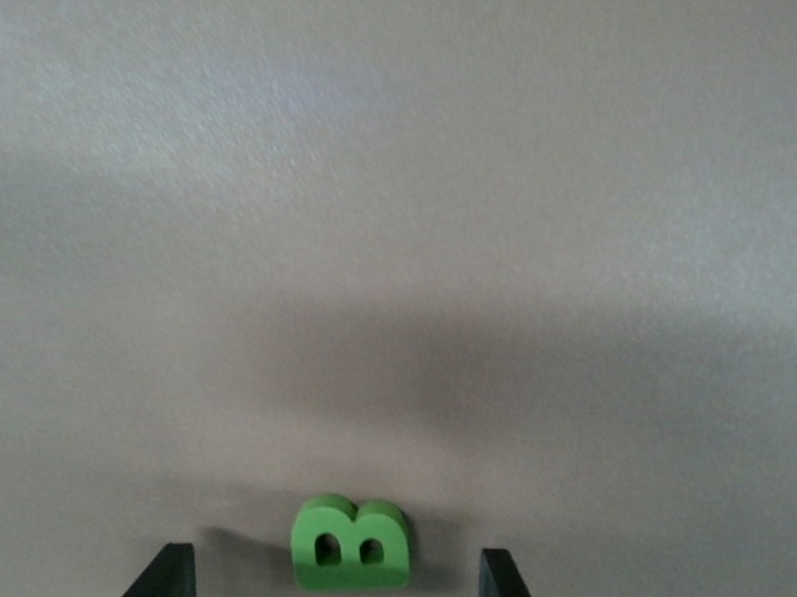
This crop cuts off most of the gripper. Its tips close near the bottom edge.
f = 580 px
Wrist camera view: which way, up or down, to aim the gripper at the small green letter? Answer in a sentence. Nudge it up.
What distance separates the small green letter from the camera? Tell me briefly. 153 millimetres from the camera.
